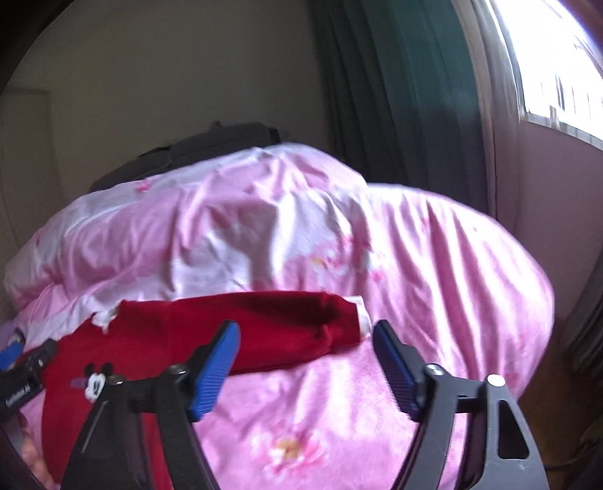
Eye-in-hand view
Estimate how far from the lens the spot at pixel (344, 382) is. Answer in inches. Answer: Estimated at 10.2 inches.
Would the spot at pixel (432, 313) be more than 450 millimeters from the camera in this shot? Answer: No.
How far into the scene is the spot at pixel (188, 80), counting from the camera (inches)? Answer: The depth is 58.6 inches.
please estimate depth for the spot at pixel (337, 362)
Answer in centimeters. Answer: Close to 28.9 centimeters.
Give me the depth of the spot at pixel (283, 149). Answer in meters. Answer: That's 0.605 meters.
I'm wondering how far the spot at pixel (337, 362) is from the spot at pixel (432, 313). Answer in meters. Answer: Roughly 0.155 meters.
